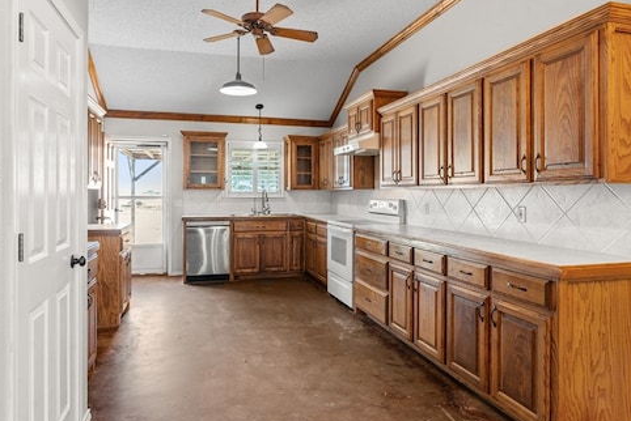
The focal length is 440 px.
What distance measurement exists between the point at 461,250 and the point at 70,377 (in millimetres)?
2299

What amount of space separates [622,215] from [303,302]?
3.43 metres

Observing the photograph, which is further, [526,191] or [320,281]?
[320,281]

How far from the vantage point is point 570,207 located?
2720 mm

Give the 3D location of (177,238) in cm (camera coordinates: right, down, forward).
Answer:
(-214, 43, 676)

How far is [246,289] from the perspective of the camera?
5.77m

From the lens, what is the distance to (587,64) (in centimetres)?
222

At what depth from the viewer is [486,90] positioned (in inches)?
118

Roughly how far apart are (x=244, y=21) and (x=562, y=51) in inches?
88.8

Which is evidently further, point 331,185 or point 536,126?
point 331,185

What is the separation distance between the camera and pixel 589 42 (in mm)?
2204

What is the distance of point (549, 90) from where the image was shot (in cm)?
247

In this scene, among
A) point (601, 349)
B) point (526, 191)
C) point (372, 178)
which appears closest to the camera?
point (601, 349)

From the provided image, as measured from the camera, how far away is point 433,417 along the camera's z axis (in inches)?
99.8

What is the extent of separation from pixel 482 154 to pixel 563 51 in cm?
88

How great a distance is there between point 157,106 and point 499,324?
5.69 metres

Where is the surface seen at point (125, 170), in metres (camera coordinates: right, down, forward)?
(-2.98, -0.63, 6.81)

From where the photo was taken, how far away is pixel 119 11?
414 centimetres

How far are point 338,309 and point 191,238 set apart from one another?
8.11ft

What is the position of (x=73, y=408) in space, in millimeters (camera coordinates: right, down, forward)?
(-1206, 989, 2183)

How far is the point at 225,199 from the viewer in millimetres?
7000

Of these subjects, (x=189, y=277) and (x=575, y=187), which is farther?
(x=189, y=277)

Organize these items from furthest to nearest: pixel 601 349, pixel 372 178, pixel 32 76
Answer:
pixel 372 178
pixel 601 349
pixel 32 76
